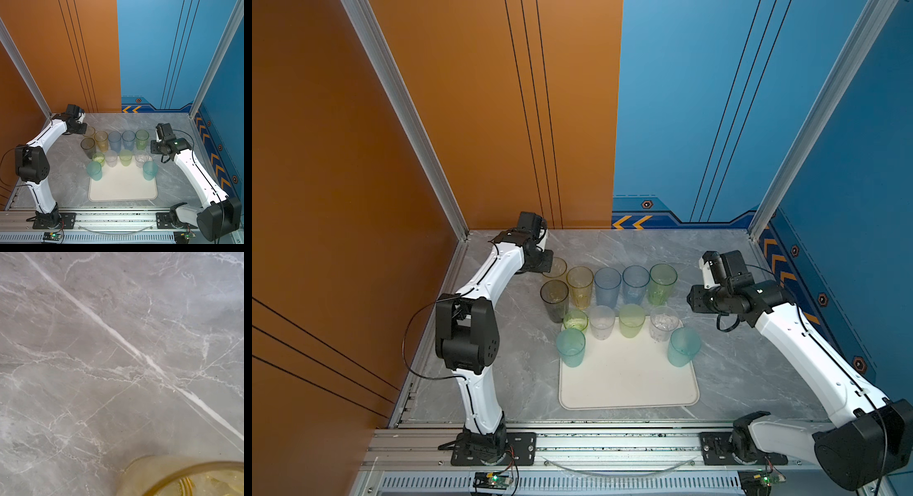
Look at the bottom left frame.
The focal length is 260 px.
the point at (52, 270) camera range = 0.240 metres
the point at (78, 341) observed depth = 0.231 metres
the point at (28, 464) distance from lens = 0.211 metres
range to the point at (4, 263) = 0.238 metres
